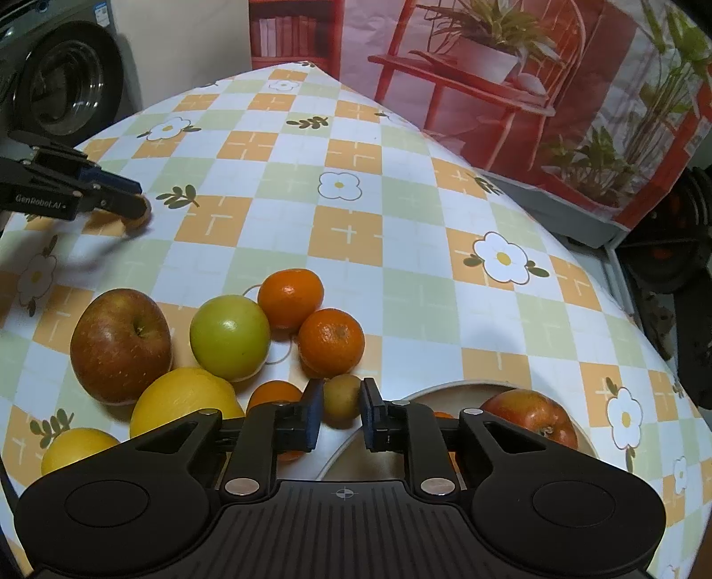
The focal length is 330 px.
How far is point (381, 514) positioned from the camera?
0.162 feet

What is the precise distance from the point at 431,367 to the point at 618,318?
221mm

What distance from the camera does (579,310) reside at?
24.0 cm

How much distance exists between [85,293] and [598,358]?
42.5 cm

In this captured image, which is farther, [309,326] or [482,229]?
[482,229]

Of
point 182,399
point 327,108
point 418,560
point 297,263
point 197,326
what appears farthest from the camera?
point 327,108

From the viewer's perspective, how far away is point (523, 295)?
0.789 feet

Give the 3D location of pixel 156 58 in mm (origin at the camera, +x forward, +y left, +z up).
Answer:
(790, 672, 916)

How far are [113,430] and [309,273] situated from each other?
162 millimetres

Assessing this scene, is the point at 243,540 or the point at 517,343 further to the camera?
the point at 517,343

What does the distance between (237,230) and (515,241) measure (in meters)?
0.242

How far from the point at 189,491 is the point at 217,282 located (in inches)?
7.41

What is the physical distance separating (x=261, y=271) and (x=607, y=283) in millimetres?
1225

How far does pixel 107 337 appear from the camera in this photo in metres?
0.135

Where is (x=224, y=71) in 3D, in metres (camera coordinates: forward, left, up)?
(0.858, 0.401, 0.820)

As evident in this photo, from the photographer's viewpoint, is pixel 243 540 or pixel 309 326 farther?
pixel 309 326

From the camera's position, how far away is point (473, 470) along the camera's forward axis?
0.072 metres

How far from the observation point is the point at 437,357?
0.680 feet

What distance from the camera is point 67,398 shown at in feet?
0.544

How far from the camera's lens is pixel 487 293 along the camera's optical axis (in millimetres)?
237

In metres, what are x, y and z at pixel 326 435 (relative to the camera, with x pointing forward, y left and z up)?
(0.178, 0.009, -0.070)

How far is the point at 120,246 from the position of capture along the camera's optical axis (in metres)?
0.230

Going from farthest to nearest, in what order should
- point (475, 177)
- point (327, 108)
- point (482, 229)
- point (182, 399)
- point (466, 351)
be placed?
point (327, 108)
point (475, 177)
point (482, 229)
point (466, 351)
point (182, 399)
